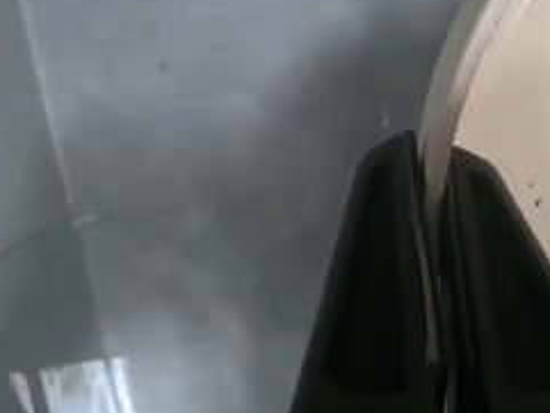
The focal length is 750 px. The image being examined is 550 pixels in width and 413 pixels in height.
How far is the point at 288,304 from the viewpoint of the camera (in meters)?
0.726

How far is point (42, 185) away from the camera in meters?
0.669

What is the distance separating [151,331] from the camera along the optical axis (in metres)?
0.752

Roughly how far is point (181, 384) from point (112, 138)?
0.260 m

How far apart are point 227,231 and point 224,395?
0.180 metres

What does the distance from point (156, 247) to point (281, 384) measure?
0.187m

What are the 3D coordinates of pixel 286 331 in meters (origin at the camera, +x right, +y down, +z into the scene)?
(0.013, 0.124, 0.737)

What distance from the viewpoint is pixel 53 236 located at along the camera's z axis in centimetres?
68.3

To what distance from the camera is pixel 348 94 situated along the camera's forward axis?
2.137ft

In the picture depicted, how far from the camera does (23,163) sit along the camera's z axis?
0.646m

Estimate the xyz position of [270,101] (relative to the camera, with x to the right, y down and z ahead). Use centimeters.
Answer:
(-0.2, -9.2, 66.0)

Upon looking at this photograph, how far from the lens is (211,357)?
29.64 inches

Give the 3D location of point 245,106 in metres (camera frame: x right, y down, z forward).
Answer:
(-0.024, -0.088, 0.663)

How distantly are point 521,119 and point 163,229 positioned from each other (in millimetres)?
584

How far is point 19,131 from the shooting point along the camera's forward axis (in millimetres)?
647

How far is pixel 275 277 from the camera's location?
2.356 feet
